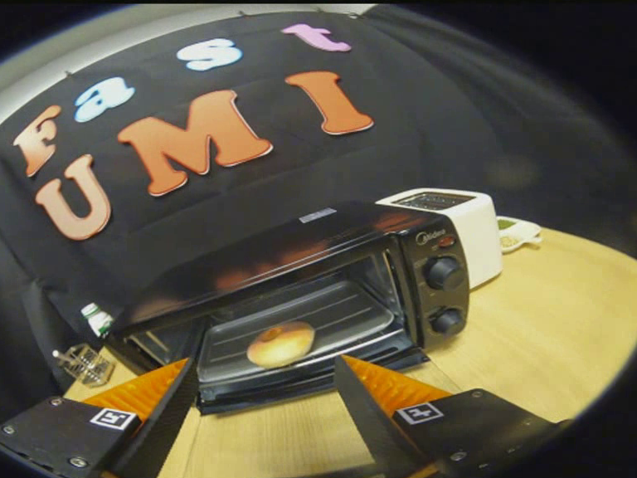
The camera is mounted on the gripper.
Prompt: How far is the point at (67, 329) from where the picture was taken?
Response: approximately 64.8 cm

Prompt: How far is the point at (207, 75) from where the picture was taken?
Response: approximately 58.4 cm

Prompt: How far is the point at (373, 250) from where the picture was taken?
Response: approximately 23.8 cm

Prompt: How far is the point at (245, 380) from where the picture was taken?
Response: approximately 25.4 cm

